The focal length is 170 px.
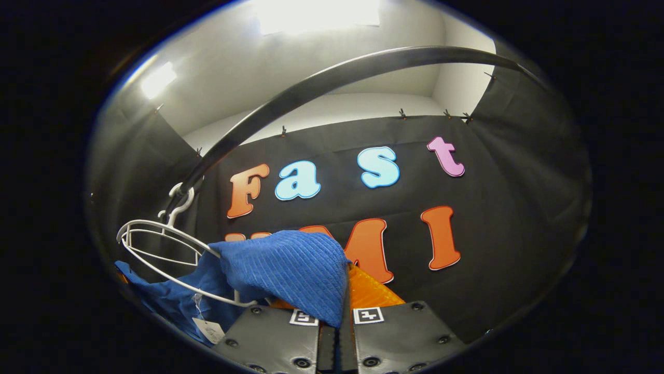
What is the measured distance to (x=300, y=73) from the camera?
1.35m

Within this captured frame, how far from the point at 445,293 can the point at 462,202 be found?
0.48m

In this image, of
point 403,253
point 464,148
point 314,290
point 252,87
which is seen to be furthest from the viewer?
point 252,87

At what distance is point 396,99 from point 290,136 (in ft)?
4.70

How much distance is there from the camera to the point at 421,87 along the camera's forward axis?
1.62 metres

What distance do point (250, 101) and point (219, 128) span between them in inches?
21.63

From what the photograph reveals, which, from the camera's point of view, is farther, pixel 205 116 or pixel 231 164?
pixel 205 116

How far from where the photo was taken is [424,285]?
476 millimetres

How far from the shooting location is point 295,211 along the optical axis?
718mm

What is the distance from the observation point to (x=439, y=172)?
0.70 metres

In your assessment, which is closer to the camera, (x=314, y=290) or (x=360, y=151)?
(x=314, y=290)

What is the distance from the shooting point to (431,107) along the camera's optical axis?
1484mm

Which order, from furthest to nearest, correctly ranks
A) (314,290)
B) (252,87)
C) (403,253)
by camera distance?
1. (252,87)
2. (403,253)
3. (314,290)

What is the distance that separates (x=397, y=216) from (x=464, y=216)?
1.114ft

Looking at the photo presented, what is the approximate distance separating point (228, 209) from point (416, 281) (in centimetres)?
93.9

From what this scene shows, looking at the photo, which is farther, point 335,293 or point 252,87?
point 252,87

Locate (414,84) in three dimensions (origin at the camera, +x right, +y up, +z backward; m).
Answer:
(1.074, 1.614, -1.599)

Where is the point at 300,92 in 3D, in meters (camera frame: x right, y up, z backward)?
(-0.025, 0.081, -0.099)

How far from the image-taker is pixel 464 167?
0.70m

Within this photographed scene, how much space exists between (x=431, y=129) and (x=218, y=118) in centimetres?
250.2

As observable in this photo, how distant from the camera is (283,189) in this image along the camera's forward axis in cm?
78.9

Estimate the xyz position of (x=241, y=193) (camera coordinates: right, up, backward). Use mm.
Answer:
(-494, -16, -784)

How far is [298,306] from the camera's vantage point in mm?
70
